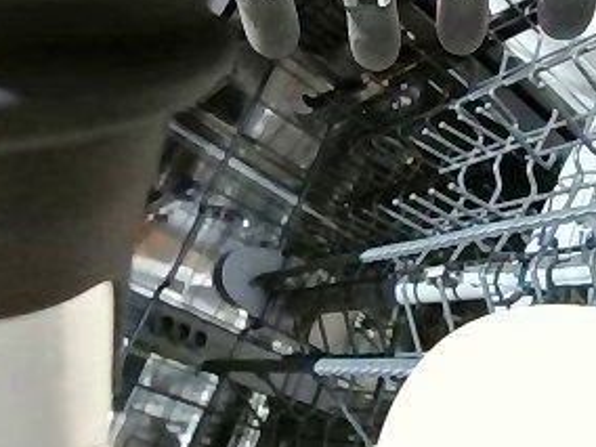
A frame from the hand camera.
### What's the camera's distance to pixel (192, 89) (cm)?
Approx. 6.5 centimeters.

### How far would I have to move to get from pixel (122, 200) to pixel (192, 89) in a straight line (cm)?
Approx. 1.5 centimeters.

### How far is pixel (17, 359) from me, looking through this camera (cm)?
Approx. 8.0 centimeters.

### Along the viewing direction, how far away is pixel (82, 280) (cm)?
Approx. 7.6 centimeters.

### What is the depth separation between pixel (196, 84) and pixel (374, 13), the farther of the two (cm)?
Approx. 11.5 centimeters.

### distance camera pixel (122, 200)
In cm, please.
Approx. 7.2 centimeters.

### 7 centimeters: is pixel (9, 431) farther than that from the camera? (yes/no)
Yes.

